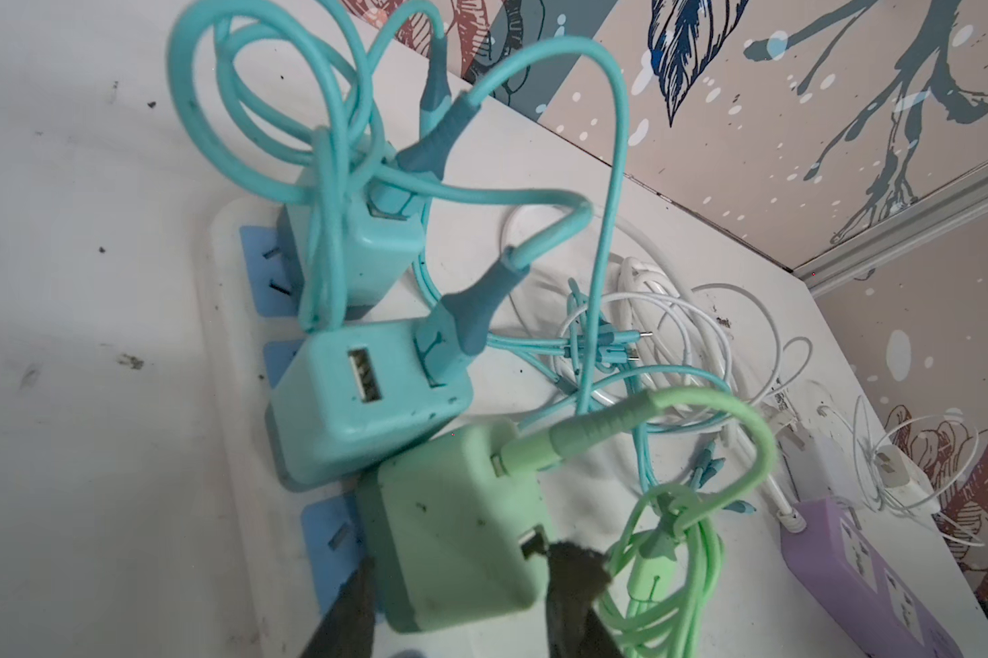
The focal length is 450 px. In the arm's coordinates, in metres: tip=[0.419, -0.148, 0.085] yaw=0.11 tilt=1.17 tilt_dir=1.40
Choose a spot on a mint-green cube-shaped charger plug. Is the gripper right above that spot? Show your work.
Mint-green cube-shaped charger plug: pixel (359, 406)
Going straight down, the gripper lands at: (327, 620)
Error right in the picture ≈ -0.023 m, ignoring height (the point only appears right of the landing spot because of the viewpoint)
Error up in the picture ≈ 0.036 m
Picture right, in the arm's axes = (cos(yaw), sin(yaw)) = (cos(0.11), sin(0.11)) = (0.994, 0.110)
Picture up, in the arm's axes = (-sin(yaw), cos(yaw)) = (-0.110, 0.994)
Move = error right × picture right + error up × picture up = -0.023 × (0.994, 0.110) + 0.036 × (-0.110, 0.994) = (-0.027, 0.033) m
Target = tip + move = (0.419, -0.148) + (-0.027, 0.033) = (0.392, -0.115) m
Distance to move = √((-0.027)² + 0.033²) = 0.043 m
Lined up (within 0.02 m)? 0.043 ≥ 0.02, so no
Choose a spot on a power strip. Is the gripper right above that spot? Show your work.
Power strip: pixel (247, 310)
Going straight down, the gripper lands at: (327, 620)
Error right in the picture ≈ -0.049 m
Error up in the picture ≈ 0.085 m
Picture right, in the arm's axes = (cos(yaw), sin(yaw)) = (cos(0.11), sin(0.11)) = (0.994, 0.110)
Picture up, in the arm's axes = (-sin(yaw), cos(yaw)) = (-0.110, 0.994)
Move = error right × picture right + error up × picture up = -0.049 × (0.994, 0.110) + 0.085 × (-0.110, 0.994) = (-0.058, 0.079) m
Target = tip + move = (0.419, -0.148) + (-0.058, 0.079) = (0.361, -0.069) m
Distance to move = √((-0.058)² + 0.079²) = 0.098 m
Lined up (within 0.02 m)? 0.098 ≥ 0.02, so no
